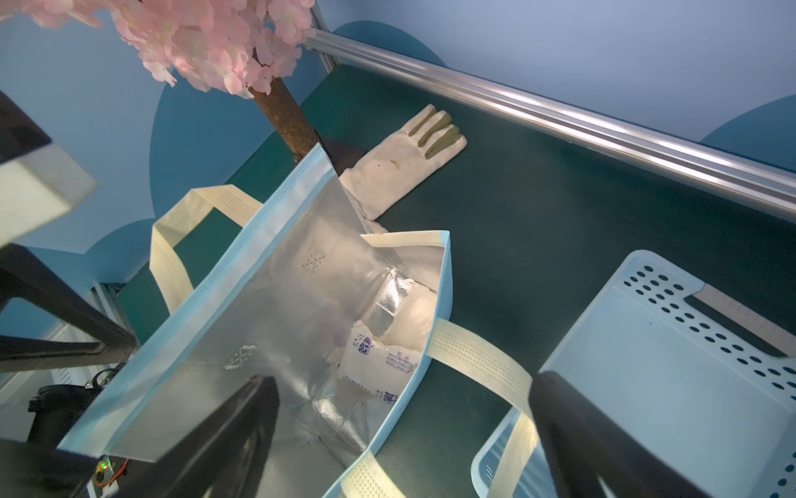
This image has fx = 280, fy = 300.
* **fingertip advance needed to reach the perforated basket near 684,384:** 15 cm.
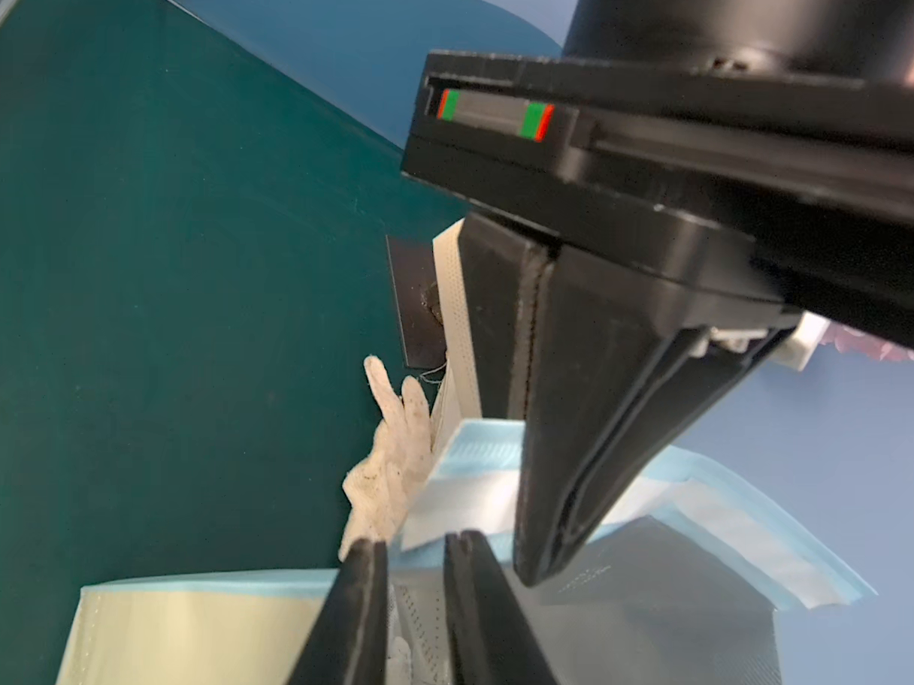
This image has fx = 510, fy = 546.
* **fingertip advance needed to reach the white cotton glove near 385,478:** 26 cm.
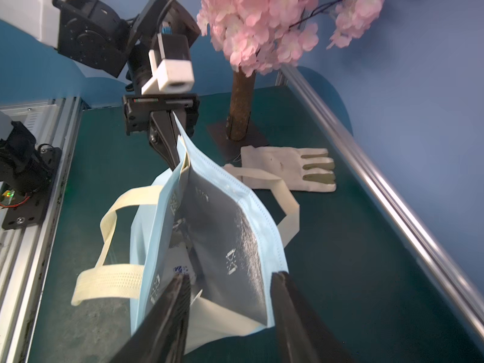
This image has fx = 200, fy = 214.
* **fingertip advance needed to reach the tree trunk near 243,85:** 43 cm.
